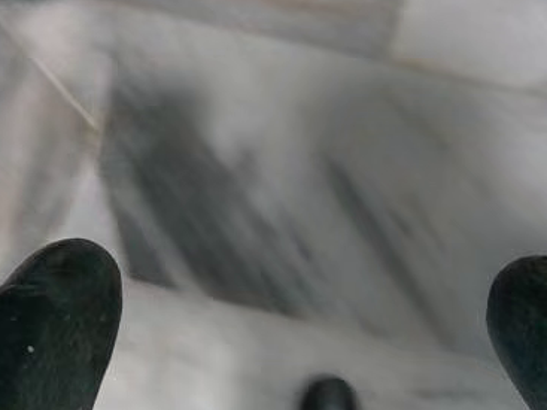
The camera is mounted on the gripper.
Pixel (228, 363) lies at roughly 63 centimeters from the camera.
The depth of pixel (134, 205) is 67 centimeters.
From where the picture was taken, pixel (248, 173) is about 68 centimeters away.
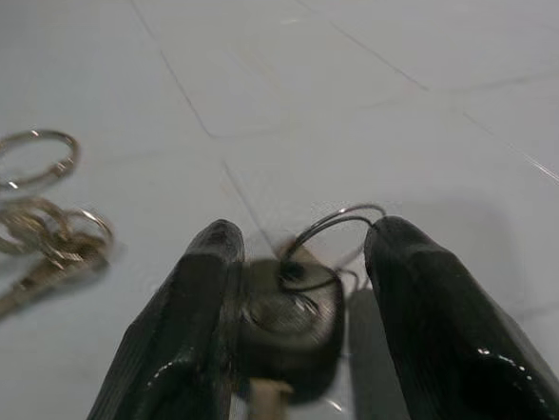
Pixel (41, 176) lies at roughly 15 centimeters from the camera.
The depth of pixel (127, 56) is 23 centimeters.
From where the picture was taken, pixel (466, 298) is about 6 centimeters away.
